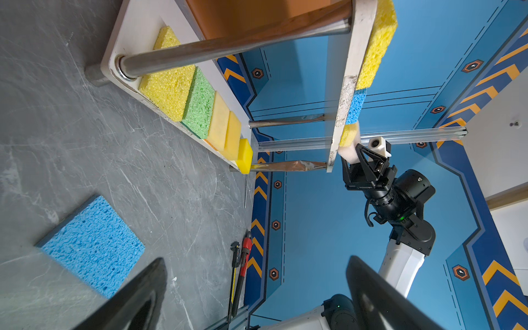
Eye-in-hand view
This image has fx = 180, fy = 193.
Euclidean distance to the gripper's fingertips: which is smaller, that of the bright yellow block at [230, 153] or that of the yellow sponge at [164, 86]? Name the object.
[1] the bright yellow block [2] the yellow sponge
2
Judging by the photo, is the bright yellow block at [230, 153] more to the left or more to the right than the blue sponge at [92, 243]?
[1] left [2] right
2
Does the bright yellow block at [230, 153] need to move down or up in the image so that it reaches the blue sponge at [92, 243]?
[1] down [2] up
1
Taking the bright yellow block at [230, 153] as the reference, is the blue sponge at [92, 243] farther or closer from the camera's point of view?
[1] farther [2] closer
2
